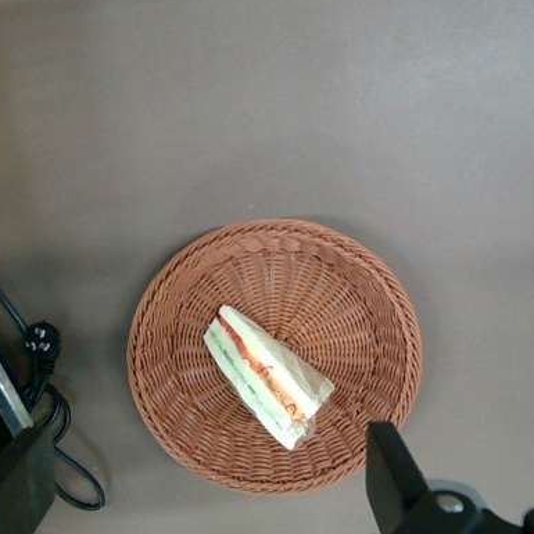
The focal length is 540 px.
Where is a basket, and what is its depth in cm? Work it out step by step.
Location: (296, 275)
Opposite edges: (174, 457), (372, 252)
Size in pixels = √((372 - 174)² + (457 - 252)²) = 285 px
Actual size ≈ 28.9 cm
Distance from the camera = focal length × actual size / size in pixels = 540 × 28.9 / 285 = 54.8 cm
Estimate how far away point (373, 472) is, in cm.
14.0
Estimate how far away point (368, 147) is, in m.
0.545
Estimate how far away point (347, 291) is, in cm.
56.0
